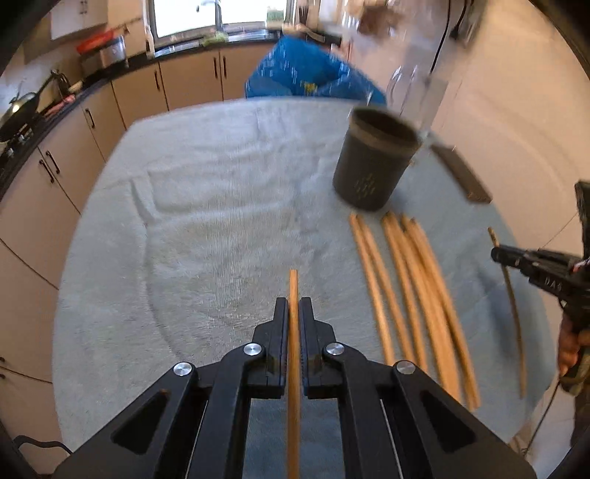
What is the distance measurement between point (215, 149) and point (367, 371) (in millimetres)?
332

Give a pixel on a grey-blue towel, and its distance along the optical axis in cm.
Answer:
(207,221), 22.9 cm

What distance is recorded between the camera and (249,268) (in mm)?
204

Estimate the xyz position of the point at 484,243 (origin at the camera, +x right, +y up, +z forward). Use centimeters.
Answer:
(28.8, 0.4, 25.2)

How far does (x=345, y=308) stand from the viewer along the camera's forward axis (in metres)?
0.19

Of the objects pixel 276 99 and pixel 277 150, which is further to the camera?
pixel 276 99

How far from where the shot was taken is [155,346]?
154mm

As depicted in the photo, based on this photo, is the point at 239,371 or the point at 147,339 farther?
the point at 147,339

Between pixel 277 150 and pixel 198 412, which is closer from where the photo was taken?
pixel 198 412

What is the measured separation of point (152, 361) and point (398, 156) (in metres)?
0.29

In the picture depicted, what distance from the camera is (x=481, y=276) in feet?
0.72

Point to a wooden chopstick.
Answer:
[293, 291]

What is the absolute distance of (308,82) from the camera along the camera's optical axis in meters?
0.63

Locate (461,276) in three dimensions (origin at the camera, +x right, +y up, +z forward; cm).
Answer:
(20.2, -3.7, 21.8)

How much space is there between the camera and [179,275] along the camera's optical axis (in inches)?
7.58

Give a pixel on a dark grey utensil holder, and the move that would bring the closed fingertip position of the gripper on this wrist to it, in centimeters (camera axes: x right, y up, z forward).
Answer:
(372, 162), offset (7.7, 11.6, 7.1)

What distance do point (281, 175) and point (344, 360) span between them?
0.804 ft

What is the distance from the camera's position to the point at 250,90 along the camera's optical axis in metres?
0.54

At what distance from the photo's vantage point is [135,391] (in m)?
0.13

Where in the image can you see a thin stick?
[511,295]

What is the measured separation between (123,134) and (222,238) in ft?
5.12
